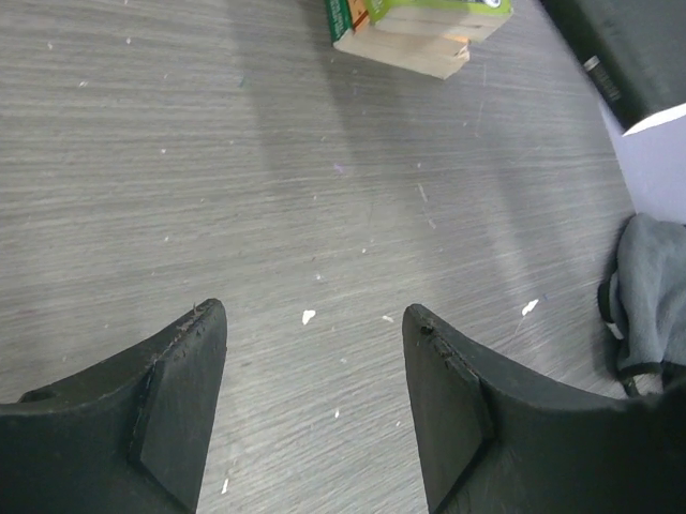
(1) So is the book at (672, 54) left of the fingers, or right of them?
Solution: Right.
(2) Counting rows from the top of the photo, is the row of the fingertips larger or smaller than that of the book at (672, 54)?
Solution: Larger.
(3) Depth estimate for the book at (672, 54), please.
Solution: 189 millimetres.
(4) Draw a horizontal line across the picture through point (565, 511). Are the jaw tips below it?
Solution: No.
